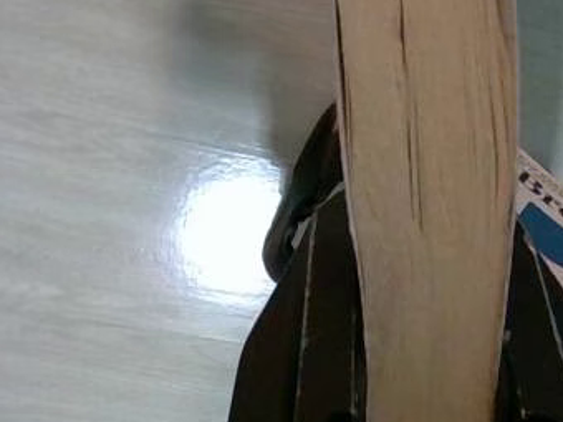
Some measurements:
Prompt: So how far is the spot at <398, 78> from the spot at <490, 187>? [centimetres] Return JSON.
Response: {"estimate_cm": 1.4}

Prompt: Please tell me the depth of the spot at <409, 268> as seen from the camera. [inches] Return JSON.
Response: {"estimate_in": 2.6}

